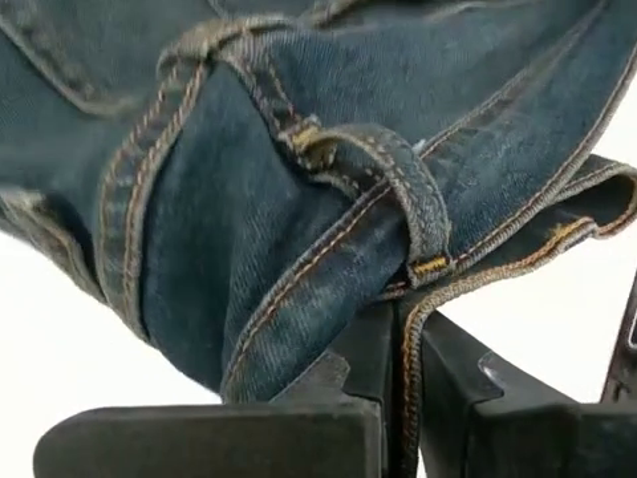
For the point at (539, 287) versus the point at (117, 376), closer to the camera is the point at (117, 376).
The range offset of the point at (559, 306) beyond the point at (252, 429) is 267mm.
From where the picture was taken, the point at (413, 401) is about 80mm away.
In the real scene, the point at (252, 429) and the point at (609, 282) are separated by 388mm, point to point.
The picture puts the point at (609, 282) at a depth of 334mm.
